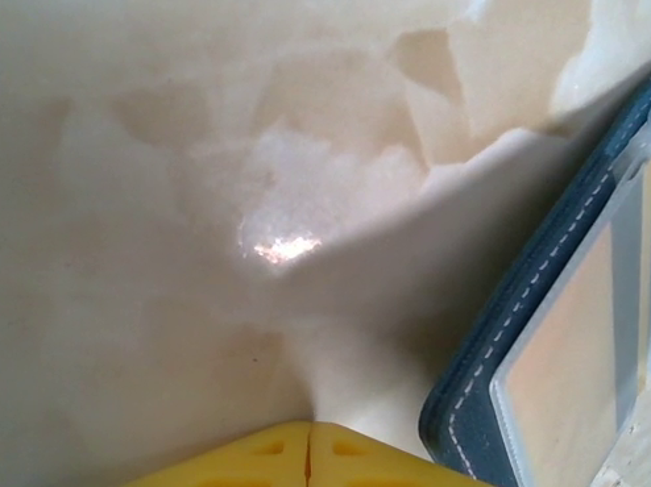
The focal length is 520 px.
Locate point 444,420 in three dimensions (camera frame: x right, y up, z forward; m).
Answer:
(0.017, -0.025, 0.073)

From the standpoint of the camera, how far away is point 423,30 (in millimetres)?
70

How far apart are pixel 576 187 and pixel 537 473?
59 millimetres

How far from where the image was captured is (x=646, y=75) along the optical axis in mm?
102

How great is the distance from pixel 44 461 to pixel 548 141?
9.4cm

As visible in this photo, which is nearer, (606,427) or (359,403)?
(359,403)

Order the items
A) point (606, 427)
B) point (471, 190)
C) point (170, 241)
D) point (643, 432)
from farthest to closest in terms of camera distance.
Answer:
point (643, 432), point (606, 427), point (471, 190), point (170, 241)

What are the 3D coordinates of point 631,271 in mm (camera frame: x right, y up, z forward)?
(65, -6, 111)

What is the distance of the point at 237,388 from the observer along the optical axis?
0.257 feet

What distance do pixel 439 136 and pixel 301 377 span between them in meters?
0.044

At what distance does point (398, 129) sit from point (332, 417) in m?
0.053

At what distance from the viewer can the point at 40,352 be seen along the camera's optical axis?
2.32 inches

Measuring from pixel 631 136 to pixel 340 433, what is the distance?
0.243ft

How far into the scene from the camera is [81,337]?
61 mm

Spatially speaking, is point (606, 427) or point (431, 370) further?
point (606, 427)

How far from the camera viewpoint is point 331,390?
9.1 centimetres

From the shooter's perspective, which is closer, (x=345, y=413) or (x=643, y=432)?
(x=345, y=413)

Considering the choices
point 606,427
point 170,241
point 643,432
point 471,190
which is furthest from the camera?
point 643,432

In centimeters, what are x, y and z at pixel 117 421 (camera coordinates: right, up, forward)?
(-2.8, -2.4, 6.9)

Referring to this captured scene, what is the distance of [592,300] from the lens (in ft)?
0.325

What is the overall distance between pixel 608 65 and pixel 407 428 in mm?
80

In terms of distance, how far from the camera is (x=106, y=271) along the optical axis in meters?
0.059

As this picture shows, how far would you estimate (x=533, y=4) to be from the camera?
78 mm
